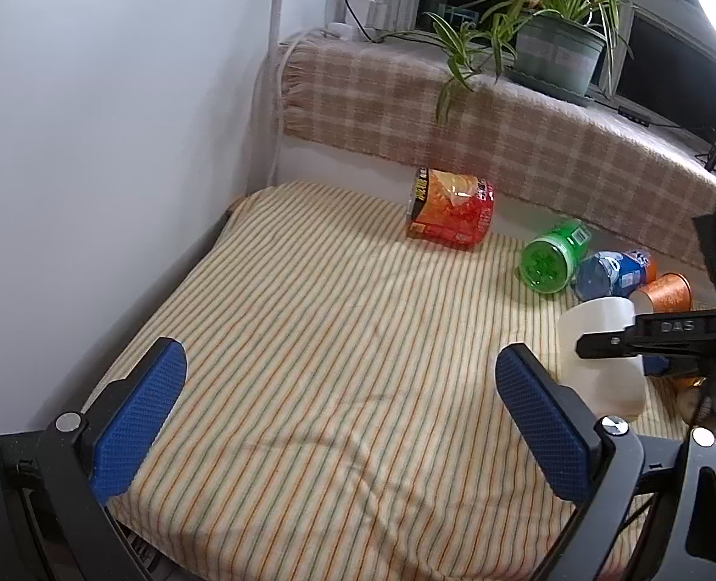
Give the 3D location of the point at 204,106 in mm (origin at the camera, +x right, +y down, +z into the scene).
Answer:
(-172, -202, 357)

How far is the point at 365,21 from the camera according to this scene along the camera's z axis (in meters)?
0.526

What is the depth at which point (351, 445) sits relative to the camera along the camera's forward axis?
251 millimetres

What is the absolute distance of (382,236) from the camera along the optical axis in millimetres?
449

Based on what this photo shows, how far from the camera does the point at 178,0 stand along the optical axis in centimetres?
24.2

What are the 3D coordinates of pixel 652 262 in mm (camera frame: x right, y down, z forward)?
(398, -21, 391)

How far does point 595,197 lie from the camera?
0.413 meters

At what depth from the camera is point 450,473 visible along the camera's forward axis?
0.797 ft

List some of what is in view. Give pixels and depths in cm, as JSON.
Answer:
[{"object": "plaid blanket", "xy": [519, 133], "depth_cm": 40.0}, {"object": "potted plant", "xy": [556, 36], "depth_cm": 37.9}]

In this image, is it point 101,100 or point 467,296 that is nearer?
point 101,100

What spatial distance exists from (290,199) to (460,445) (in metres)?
0.366

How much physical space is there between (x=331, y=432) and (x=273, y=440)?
0.041 m

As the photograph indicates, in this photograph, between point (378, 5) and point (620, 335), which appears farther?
point (378, 5)

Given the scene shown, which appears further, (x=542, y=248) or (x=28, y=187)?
(x=542, y=248)

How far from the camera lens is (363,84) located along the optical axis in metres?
0.420

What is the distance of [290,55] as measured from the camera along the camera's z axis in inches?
16.52

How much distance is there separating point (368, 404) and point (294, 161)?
376 millimetres

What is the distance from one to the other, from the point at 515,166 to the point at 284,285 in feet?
1.037
